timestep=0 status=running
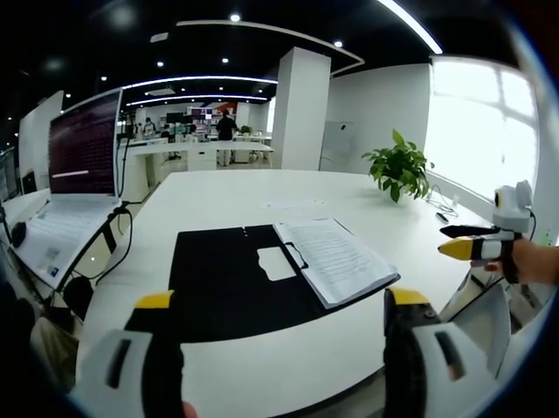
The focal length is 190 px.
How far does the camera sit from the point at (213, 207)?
0.61 meters.

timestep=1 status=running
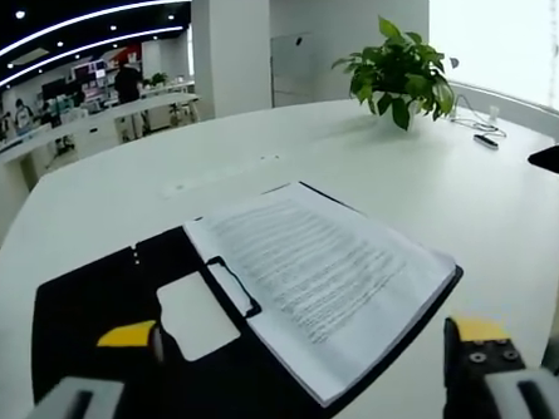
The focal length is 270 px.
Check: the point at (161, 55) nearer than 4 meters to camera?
No.

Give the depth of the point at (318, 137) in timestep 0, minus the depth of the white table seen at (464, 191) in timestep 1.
2.61 meters.

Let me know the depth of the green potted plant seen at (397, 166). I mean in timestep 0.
0.79 meters.

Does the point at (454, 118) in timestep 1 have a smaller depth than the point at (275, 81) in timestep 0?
Yes.

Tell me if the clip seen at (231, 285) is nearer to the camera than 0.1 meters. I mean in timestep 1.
No.

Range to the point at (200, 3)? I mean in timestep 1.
2.18 meters.

